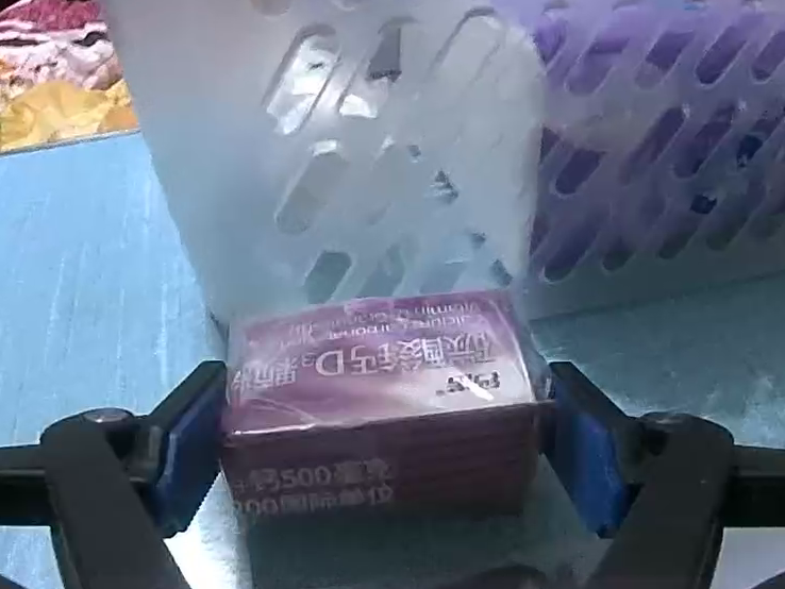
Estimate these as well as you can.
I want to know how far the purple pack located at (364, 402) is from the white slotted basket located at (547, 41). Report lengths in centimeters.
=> 8.6 cm
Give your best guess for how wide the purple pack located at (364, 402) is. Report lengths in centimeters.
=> 5.1 cm
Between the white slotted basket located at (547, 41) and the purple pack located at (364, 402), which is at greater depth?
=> The white slotted basket
